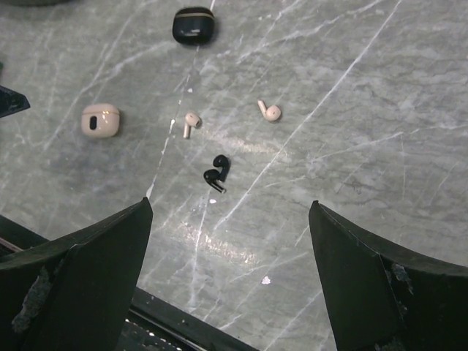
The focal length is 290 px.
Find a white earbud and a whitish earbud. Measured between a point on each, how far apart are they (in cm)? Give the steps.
White earbud: pixel (272, 113), depth ≈ 31.9 cm
Whitish earbud: pixel (192, 120), depth ≈ 34.8 cm
Gap in the image plane ≈ 9.3 cm
Depth gap = 34.8 − 31.9 = 2.9 cm
Distance = √(gap in the image plane² + depth gap²) = √(9.3² + 2.9²) = 9.7 cm
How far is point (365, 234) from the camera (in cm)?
10.1
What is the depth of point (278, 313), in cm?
30.5
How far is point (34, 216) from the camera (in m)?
0.418
